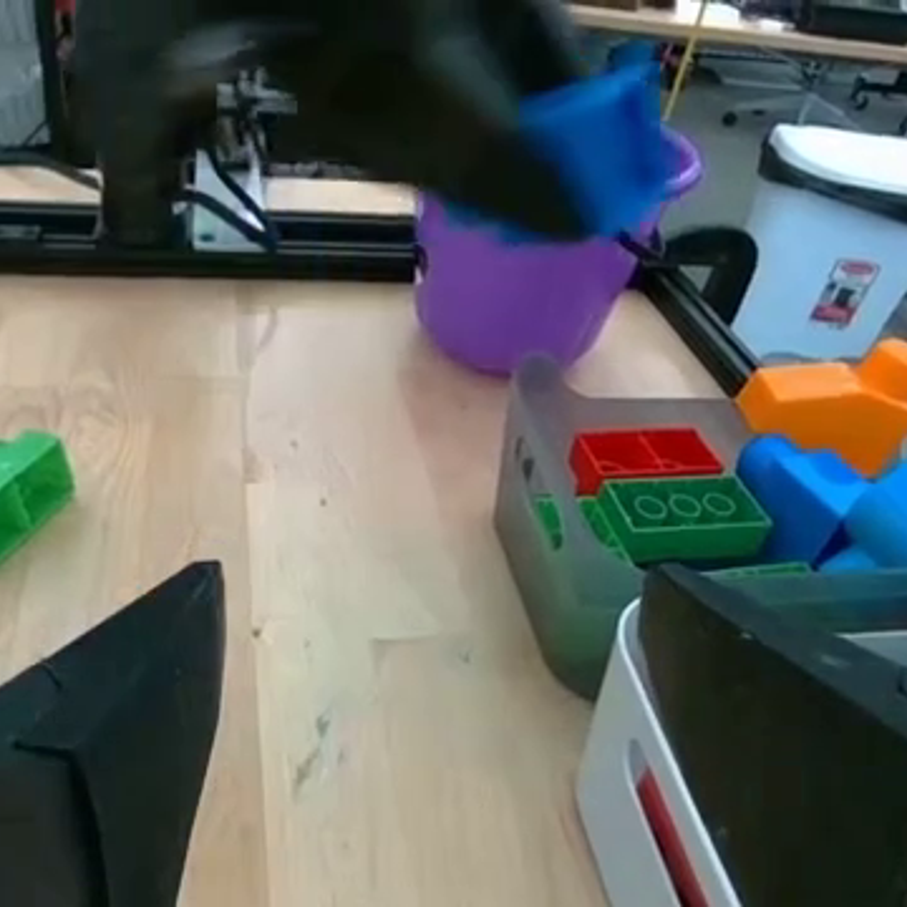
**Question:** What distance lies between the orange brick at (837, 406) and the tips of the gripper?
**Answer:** The orange brick at (837, 406) lies roughly 32.1 centimeters from the fingertips.

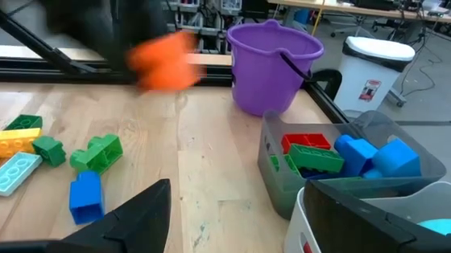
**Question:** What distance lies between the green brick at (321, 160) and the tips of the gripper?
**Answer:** The green brick at (321, 160) lies roughly 25.8 centimeters from the fingertips.

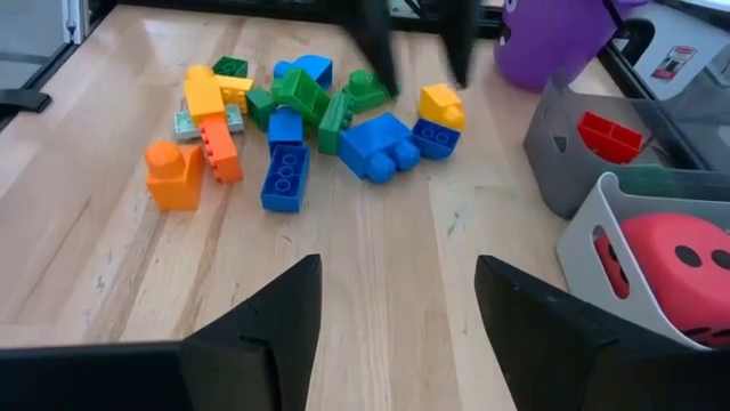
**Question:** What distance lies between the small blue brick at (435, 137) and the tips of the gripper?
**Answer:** The small blue brick at (435, 137) lies roughly 28.8 centimeters from the fingertips.

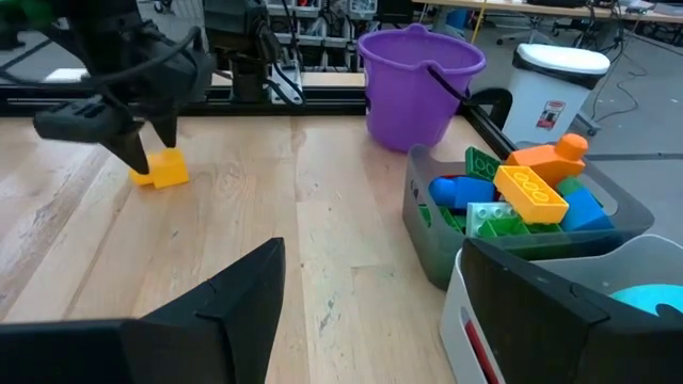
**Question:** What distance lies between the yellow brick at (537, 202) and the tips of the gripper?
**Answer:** The yellow brick at (537, 202) lies roughly 22.5 centimeters from the fingertips.

